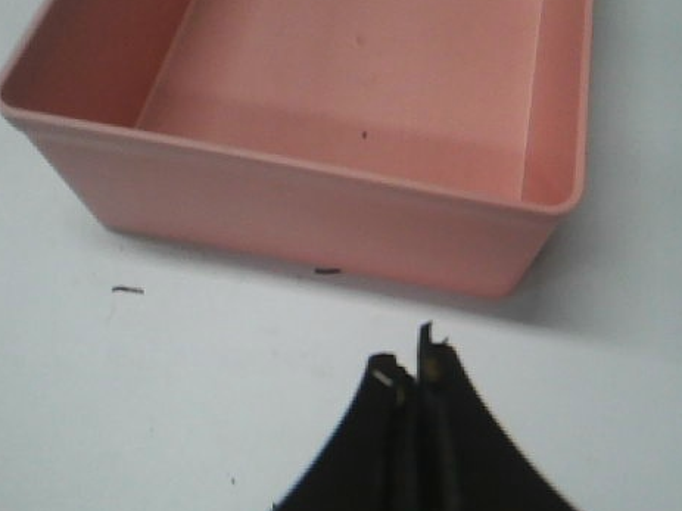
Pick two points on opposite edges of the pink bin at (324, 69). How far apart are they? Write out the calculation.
True size ≈ 23.5 cm
Opposite edges: (16, 55), (586, 86)
Apparent size = sqrt((586 - 16)^2 + (86 - 55)^2) = 571 px
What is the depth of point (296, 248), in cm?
34.6
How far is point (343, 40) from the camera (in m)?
0.44
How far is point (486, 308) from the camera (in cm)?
36.2
